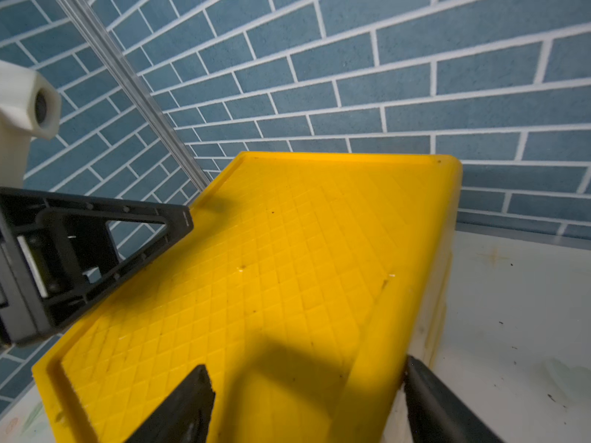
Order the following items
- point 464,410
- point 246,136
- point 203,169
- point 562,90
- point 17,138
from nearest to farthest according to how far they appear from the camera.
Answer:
point 464,410 → point 17,138 → point 562,90 → point 246,136 → point 203,169

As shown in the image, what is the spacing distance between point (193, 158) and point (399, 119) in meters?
0.56

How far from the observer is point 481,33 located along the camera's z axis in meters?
0.25

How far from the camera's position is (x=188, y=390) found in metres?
0.08

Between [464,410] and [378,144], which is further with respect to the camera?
[378,144]

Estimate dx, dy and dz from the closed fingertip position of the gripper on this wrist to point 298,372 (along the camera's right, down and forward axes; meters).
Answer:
(-0.002, 0.001, 0.002)

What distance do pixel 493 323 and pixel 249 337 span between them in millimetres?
302

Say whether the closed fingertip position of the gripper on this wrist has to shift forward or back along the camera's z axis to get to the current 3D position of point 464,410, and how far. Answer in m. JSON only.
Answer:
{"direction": "back", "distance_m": 0.028}

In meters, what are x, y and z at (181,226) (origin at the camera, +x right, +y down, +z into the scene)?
(-0.074, 0.003, 0.163)

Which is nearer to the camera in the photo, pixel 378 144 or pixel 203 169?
pixel 378 144

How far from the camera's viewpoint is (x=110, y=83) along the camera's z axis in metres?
0.56

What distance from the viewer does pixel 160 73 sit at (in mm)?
560

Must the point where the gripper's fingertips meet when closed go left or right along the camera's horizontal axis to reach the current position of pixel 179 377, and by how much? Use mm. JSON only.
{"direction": "left", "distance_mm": 55}

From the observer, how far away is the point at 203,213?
0.627 ft

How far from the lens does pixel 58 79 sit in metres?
0.50

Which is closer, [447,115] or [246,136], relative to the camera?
[447,115]

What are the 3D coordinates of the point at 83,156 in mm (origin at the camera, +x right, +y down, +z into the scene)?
(-441, -126, 533)

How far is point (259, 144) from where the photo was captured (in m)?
0.56

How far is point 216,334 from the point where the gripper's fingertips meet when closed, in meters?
0.05

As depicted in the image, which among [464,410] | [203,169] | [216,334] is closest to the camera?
[464,410]

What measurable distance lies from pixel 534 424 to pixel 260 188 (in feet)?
1.02

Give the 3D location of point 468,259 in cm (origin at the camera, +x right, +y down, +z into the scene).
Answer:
(23.8, 4.9, 33.5)

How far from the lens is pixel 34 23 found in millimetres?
468

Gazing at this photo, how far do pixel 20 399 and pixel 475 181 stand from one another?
2.766 ft

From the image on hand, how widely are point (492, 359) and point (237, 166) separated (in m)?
0.32

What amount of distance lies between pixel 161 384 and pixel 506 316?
13.58 inches

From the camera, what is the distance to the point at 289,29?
354 mm
